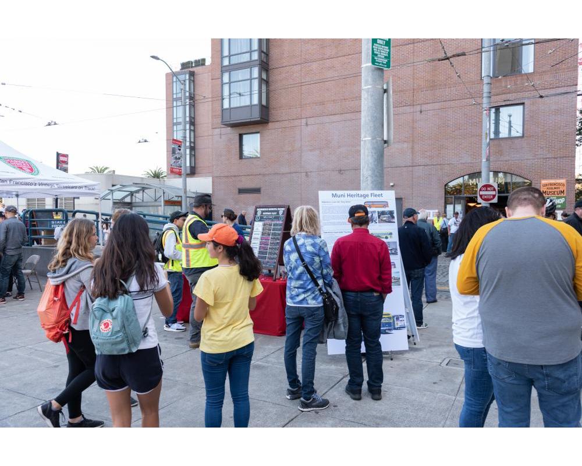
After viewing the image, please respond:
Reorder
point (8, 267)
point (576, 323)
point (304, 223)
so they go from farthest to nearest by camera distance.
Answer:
point (8, 267) → point (304, 223) → point (576, 323)

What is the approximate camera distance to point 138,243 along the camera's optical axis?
8.93 feet

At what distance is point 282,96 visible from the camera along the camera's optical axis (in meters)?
25.3

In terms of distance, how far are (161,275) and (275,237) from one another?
3.53 m

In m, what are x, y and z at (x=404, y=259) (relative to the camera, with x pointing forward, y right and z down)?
(6.45, 1.74, 0.41)

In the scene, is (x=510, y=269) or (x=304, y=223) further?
(x=304, y=223)

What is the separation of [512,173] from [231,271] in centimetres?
1942

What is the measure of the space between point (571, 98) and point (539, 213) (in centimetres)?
1944

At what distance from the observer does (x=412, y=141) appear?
2119 centimetres

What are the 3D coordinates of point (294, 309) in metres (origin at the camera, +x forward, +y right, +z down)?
(3.91, 0.03, 0.71)

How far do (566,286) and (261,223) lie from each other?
483cm

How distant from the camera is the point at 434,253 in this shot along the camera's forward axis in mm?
7098

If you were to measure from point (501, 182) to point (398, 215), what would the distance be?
16.3ft

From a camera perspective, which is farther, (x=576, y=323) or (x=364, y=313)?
(x=364, y=313)

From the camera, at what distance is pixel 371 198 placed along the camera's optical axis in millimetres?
5457

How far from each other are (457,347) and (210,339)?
167 centimetres

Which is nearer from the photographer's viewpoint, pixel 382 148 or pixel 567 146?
pixel 382 148

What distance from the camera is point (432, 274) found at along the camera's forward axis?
26.6ft

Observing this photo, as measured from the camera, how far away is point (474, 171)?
19844mm

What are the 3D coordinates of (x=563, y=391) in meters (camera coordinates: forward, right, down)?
(2.21, 1.43, 0.83)

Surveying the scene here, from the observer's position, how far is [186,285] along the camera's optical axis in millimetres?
6793

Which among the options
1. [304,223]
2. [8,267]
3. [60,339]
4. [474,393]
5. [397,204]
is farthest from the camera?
[397,204]

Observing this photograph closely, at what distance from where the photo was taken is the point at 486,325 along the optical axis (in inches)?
94.6
